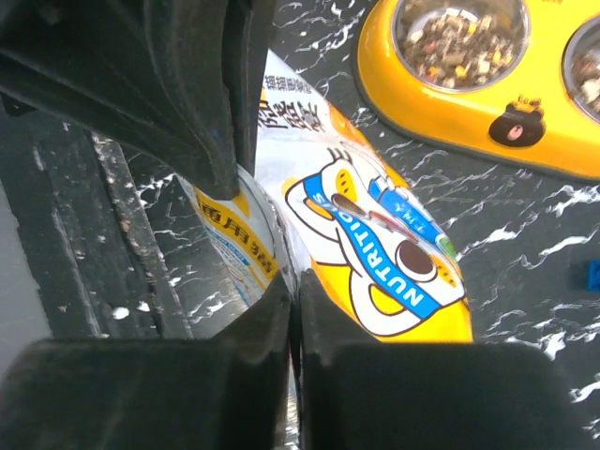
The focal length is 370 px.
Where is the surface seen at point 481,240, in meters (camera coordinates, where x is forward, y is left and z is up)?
(0.397, -0.196, -0.013)

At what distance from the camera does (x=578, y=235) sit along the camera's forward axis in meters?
0.390

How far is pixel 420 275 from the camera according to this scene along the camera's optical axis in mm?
198

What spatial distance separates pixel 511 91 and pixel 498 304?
0.721 feet

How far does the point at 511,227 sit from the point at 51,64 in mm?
426

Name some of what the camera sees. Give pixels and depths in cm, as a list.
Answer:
- yellow plastic double bowl [441,117]: 38.4 cm

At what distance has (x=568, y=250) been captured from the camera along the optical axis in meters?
0.389

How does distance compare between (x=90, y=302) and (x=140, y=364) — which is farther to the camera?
(x=90, y=302)

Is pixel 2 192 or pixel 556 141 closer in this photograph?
pixel 556 141

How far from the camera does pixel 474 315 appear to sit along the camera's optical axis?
39.0 cm

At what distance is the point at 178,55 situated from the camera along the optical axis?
62 mm

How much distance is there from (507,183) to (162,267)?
0.399 metres

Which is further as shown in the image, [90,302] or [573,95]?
[90,302]

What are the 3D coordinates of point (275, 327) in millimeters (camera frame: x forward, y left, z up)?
(86, 6, -23)

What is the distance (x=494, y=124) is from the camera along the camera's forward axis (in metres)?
0.372

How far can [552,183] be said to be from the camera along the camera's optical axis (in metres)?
0.397

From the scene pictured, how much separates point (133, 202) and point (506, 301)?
436mm

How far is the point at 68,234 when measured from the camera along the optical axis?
437 millimetres
